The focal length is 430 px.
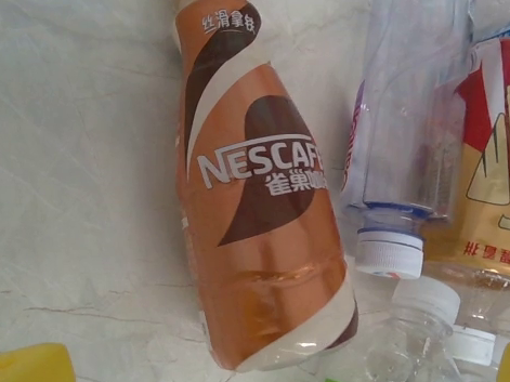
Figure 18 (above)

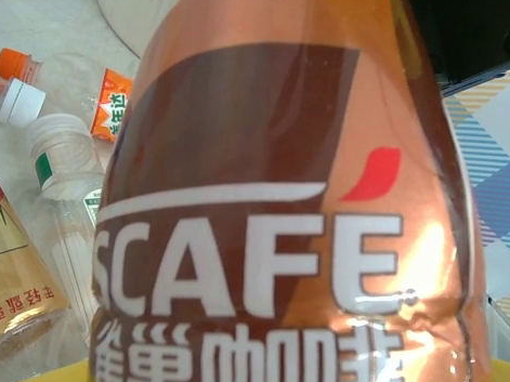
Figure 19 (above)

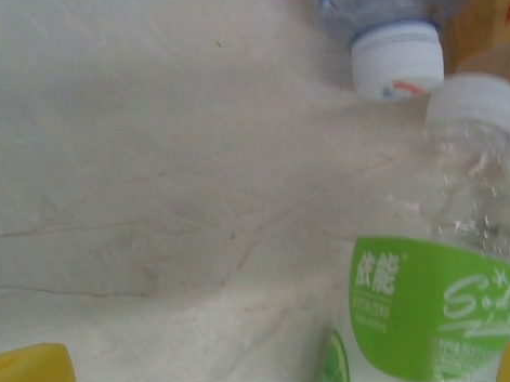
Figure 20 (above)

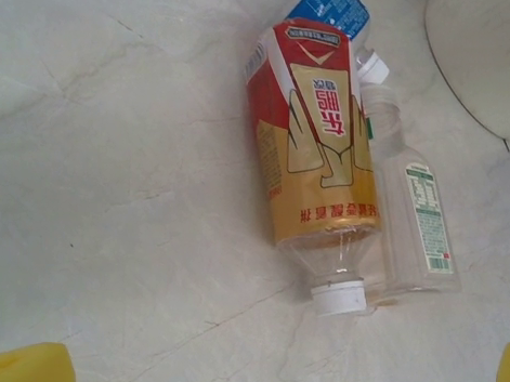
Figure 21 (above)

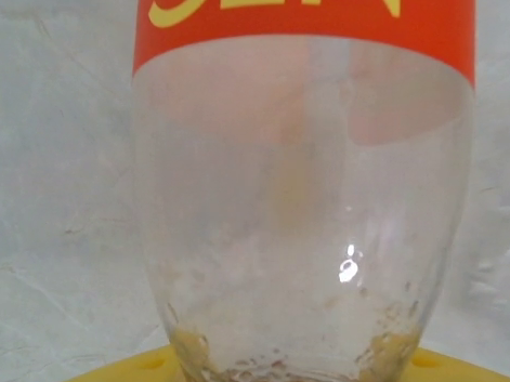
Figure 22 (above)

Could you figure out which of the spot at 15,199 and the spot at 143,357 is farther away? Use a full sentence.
Ranking the spot at 15,199 and the spot at 143,357 by depth, the farther comes out as the spot at 15,199.
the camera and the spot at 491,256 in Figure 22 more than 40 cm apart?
no
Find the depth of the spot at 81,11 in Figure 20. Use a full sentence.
Measured from the camera, the spot at 81,11 in Figure 20 is 16.1 cm away.
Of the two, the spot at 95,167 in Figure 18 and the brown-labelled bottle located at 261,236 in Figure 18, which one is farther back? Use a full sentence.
Of the spot at 95,167 in Figure 18 and the brown-labelled bottle located at 261,236 in Figure 18, the one farther from the camera is the spot at 95,167 in Figure 18.
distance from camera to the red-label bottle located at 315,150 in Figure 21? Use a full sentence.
The depth of the red-label bottle located at 315,150 in Figure 21 is 23.8 cm.
